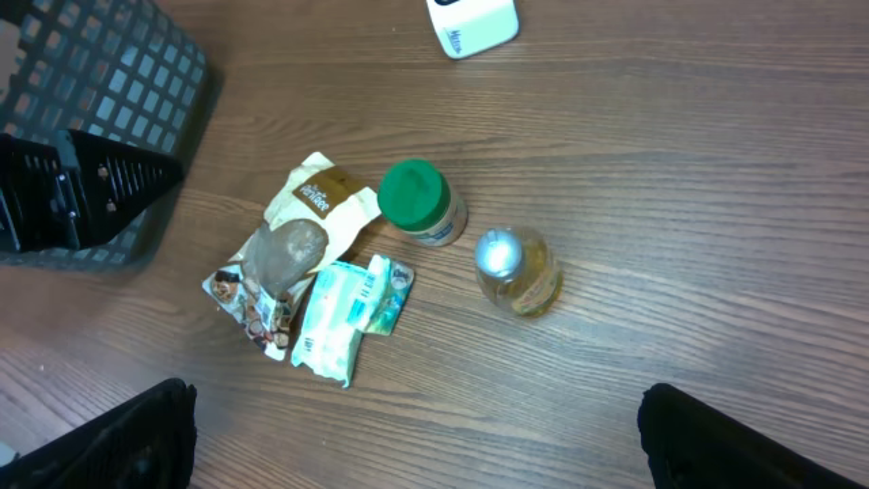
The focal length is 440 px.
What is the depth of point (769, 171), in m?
0.380
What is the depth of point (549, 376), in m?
0.402
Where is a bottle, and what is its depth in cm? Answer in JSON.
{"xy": [424, 208], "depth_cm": 39.8}
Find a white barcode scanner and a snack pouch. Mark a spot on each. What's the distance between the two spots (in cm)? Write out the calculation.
White barcode scanner: pixel (475, 25), depth ≈ 48.4 cm
Snack pouch: pixel (321, 208), depth ≈ 50.0 cm
Gap in the image plane ≈ 26.7 cm
Depth gap = 50.0 - 48.4 = 1.6 cm
Distance = √(gap in the image plane² + depth gap²) = √(26.7² + 1.6²) = 26.7 cm
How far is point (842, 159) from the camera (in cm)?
36.3
